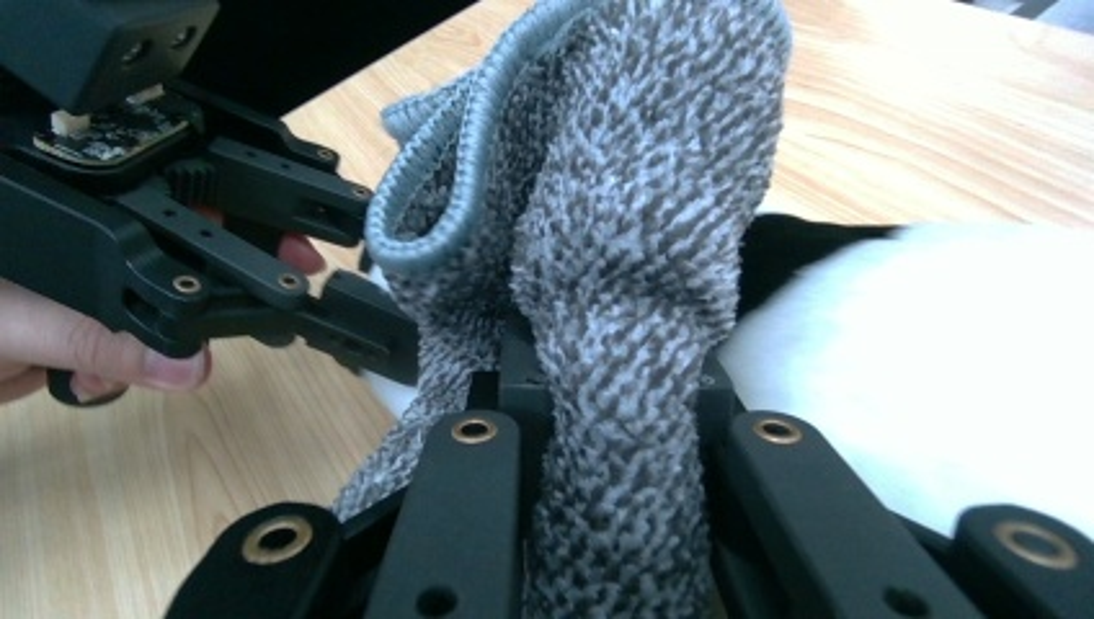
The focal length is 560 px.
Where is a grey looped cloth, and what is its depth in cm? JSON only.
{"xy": [630, 220], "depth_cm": 7.2}
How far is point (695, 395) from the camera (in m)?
0.075
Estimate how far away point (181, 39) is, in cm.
14.2
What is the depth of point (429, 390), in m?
0.099
